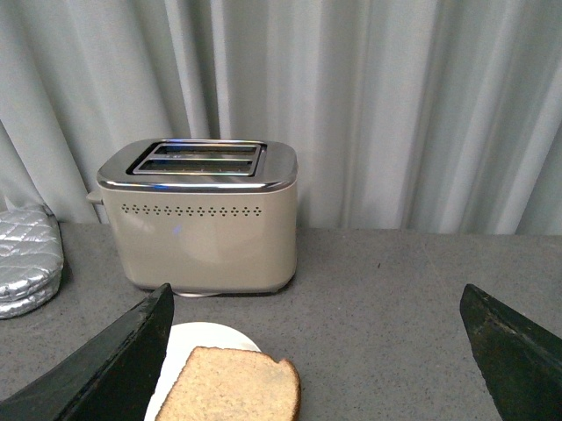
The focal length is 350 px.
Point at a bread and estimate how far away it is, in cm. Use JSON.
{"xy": [225, 385], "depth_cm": 35.9}
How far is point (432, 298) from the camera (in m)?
0.49
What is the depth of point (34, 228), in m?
0.59
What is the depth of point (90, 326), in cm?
45.5
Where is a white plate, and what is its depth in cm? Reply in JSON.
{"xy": [199, 333], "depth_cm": 42.9}
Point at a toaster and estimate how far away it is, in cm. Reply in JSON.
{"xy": [202, 210], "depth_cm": 41.9}
